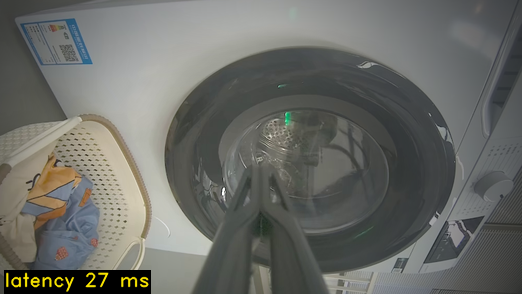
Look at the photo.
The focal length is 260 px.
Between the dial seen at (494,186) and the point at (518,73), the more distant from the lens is the dial seen at (494,186).
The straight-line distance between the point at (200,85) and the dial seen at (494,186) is 468mm.
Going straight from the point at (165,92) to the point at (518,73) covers 475mm.
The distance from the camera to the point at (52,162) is 403mm.
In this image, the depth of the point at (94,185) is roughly 504mm.
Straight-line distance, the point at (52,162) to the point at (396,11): 531mm.
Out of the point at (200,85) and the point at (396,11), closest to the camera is the point at (396,11).
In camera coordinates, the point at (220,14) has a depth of 308mm.
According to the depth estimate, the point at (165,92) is 386mm from the camera.
